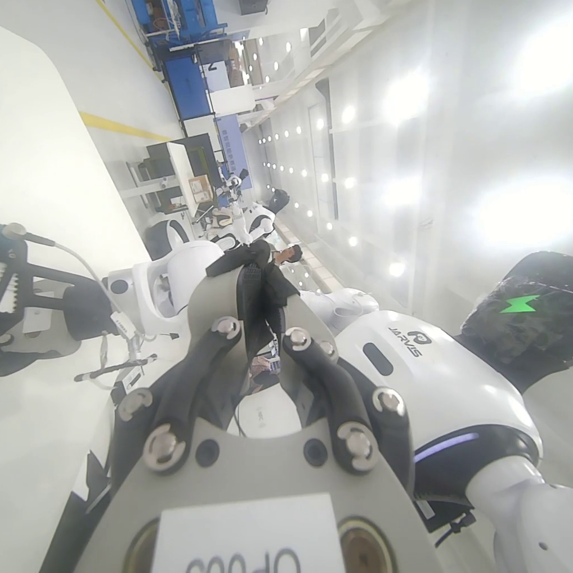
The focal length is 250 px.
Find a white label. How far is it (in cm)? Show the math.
Pixel: (288, 535)
Edge pixels: (159, 533), (337, 533)
Span in the image = 337 − 159 = 178 px
Actual span ≈ 3.6 cm
Depth = focal length × actual span ÷ span in the image = 250 × 3.6 ÷ 178 = 5.1 cm
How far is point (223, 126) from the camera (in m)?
6.20
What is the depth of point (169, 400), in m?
0.07
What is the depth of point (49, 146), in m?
0.41
